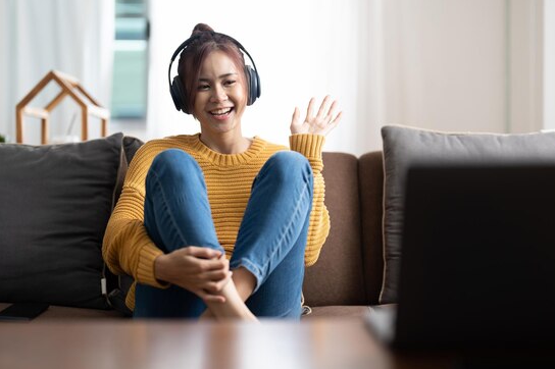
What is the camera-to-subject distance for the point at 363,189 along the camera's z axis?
1.96 metres

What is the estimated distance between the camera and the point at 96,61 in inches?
152

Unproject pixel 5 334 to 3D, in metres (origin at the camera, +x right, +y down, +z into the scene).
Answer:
(-0.23, 0.13, 0.57)

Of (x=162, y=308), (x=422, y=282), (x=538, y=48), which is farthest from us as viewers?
(x=538, y=48)

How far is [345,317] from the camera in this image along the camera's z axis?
162 centimetres

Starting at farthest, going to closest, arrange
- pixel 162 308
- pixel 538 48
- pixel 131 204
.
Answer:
1. pixel 538 48
2. pixel 131 204
3. pixel 162 308

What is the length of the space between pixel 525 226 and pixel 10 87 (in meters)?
3.82

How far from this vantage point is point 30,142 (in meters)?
3.85

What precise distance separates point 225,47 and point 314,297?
0.70 metres

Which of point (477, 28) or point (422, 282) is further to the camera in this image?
point (477, 28)

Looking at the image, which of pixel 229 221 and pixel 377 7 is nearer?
pixel 229 221

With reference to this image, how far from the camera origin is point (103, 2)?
12.6 feet

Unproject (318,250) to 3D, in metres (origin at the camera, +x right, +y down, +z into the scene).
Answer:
(0.10, 0.16, 1.63)

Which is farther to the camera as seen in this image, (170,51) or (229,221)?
(170,51)

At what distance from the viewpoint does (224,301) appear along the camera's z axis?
116 cm

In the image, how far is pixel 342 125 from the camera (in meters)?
3.81

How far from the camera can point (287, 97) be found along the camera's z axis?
3803mm

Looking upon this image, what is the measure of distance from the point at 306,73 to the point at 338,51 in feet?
0.72

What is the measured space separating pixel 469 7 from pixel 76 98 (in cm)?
223

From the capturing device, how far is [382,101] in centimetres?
382

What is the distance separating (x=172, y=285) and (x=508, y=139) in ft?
3.61

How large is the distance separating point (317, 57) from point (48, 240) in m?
2.40

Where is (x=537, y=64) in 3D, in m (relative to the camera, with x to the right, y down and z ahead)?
(1.31, -0.61, 3.44)
